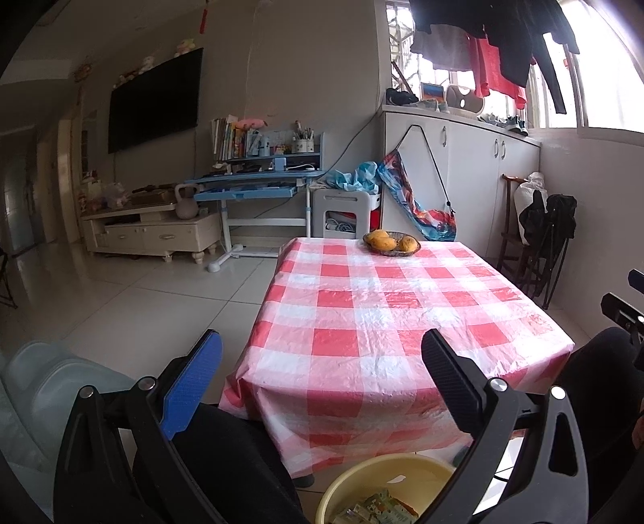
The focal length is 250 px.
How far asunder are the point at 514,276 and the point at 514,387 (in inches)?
54.88

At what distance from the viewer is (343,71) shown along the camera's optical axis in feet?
4.447

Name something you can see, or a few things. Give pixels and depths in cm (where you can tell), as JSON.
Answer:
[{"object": "tabletop", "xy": [403, 306], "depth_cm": 37.9}, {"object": "blue desk", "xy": [258, 190], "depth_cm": 119.7}, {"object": "yellow basin", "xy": [387, 480]}]

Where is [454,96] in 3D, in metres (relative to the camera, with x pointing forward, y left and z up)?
(1.338, -0.990, 1.224)

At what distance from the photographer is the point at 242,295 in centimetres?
125.9

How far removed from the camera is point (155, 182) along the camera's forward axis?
69.63 inches

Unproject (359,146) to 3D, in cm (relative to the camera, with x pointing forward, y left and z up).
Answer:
(155.4, -26.3, 78.4)

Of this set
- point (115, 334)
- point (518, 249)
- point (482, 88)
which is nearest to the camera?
point (115, 334)

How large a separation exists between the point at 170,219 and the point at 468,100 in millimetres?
2353

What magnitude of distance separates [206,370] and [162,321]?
1178 mm

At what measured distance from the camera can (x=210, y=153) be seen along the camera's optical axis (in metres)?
1.654

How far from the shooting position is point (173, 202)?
4.825ft

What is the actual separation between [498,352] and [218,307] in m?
1.163

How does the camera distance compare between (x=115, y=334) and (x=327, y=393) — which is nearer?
(x=327, y=393)

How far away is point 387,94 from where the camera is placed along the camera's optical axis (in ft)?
4.810

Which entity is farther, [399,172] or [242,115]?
[242,115]

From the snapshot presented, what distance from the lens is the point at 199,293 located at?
4.097 feet

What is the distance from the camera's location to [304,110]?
1.494 m
